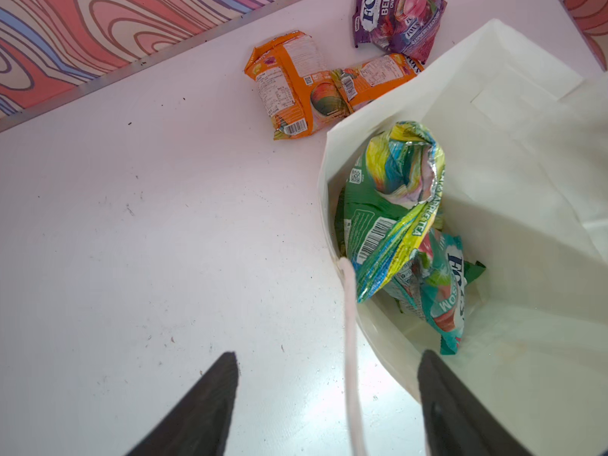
pixel x=250, y=411 depth estimate (mm)	377
est. distance pixel x=179, y=410 to pixel x=34, y=300 (mm)	526
farther item, pixel x=341, y=407 vs pixel x=179, y=410	pixel x=341, y=407
pixel x=250, y=411 ↔ pixel x=205, y=307 distance (mm)	154
distance camera to pixel x=98, y=323 (mm)	412
pixel x=205, y=307 camera range (mm)	400
dist pixel x=98, y=323 to pixel x=341, y=407 (mm)	380
range to pixel x=34, y=300 (mm)	425
